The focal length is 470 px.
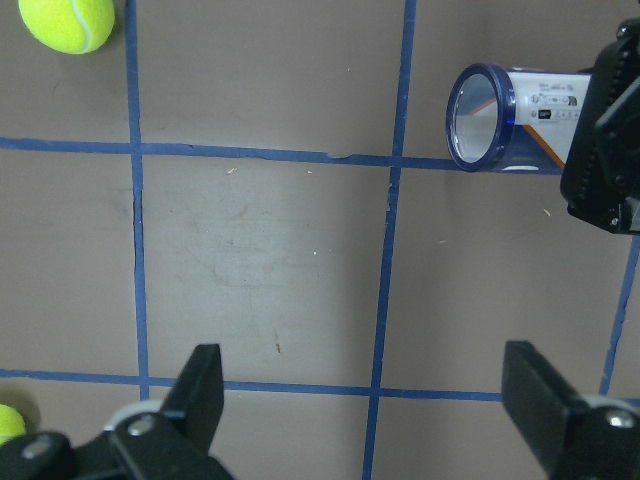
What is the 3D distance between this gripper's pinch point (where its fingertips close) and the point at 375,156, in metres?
0.297

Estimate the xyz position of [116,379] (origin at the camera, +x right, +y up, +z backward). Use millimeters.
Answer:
(-220, -147, -484)

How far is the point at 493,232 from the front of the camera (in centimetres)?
44.9

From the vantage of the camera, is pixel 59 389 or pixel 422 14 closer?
pixel 422 14

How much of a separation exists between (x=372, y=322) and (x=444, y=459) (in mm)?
181

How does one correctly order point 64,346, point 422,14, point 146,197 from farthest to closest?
point 64,346
point 146,197
point 422,14

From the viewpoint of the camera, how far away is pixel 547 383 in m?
0.116

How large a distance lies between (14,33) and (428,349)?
1.580ft

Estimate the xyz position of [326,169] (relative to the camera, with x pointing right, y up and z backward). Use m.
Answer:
(-0.002, 0.064, -0.434)

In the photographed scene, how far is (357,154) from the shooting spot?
0.431 meters

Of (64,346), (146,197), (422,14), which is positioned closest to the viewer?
(422,14)

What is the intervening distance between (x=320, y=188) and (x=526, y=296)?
0.231 metres

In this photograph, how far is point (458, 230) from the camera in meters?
0.449

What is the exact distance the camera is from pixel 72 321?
46.9cm

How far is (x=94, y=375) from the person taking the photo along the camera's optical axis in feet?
1.586

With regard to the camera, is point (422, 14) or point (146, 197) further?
point (146, 197)

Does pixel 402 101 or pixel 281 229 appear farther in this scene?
pixel 281 229

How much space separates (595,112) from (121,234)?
400 millimetres

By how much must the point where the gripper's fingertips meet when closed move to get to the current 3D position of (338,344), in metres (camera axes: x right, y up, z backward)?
(-0.001, -0.070, -0.317)

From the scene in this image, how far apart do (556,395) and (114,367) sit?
471mm

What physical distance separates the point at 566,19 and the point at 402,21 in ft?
0.468

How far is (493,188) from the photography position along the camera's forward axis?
1.441 ft

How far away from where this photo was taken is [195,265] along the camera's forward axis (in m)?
0.456

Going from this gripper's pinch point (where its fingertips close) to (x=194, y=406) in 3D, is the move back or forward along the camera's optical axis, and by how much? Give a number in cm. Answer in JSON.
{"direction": "back", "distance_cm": 4.4}

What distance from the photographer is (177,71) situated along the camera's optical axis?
1.355 feet

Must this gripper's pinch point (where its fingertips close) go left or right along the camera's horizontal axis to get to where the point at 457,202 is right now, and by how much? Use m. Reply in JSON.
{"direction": "right", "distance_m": 0.111}

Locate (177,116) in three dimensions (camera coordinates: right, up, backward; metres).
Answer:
(-0.136, 0.110, -0.422)
